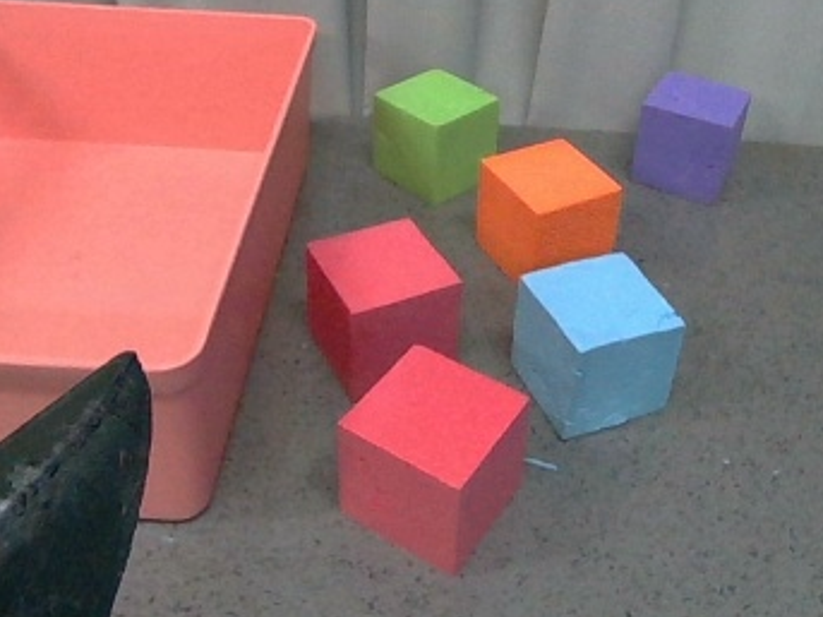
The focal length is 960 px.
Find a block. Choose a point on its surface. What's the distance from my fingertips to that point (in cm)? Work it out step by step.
Where the fingertips would meet: pixel (551, 389), depth ≈ 10.2 cm
Block: pixel (433, 442), depth ≈ 38.5 cm
Ahead = object depth − fingertip depth = 38.5 − 10.2 = 28.3 cm
Right of the fingertips ≈ -1.9 cm
Down from the fingertips ≈ 7.3 cm
Straight-line distance = √(ahead² + right² + down²) = √(28.3² + (-1.9)² + 7.3²) = 29.3 cm
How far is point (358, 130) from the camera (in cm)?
71.2
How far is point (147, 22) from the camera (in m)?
0.624
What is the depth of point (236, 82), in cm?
64.6
